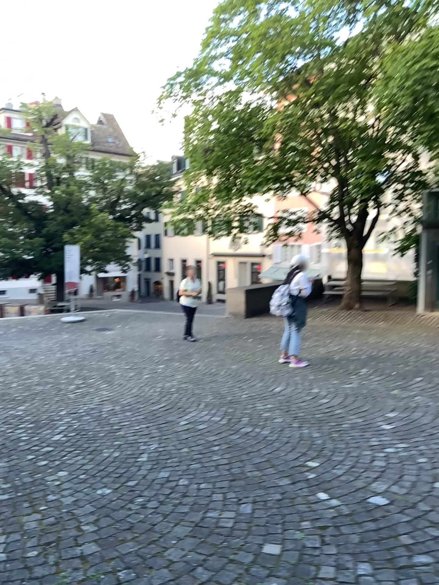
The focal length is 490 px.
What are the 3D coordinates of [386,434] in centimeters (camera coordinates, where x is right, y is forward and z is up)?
(126, 368, -111)

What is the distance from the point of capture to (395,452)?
3326mm

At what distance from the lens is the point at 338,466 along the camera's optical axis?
315 cm

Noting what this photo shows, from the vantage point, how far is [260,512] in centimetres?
262

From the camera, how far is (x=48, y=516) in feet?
8.81

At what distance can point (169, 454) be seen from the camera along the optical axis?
11.5 ft

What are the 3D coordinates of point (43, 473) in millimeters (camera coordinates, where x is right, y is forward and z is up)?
(-1175, 3287, -1255)

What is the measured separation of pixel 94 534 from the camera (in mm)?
2475

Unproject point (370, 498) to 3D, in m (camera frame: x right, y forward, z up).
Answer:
(0.84, 2.70, -1.17)

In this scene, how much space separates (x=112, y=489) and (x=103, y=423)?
140 centimetres

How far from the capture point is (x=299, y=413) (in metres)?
4.35

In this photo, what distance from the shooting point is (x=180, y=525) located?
252 cm

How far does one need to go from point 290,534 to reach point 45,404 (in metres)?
3.33

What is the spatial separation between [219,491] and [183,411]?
1.76 m

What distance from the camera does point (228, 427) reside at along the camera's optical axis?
408cm
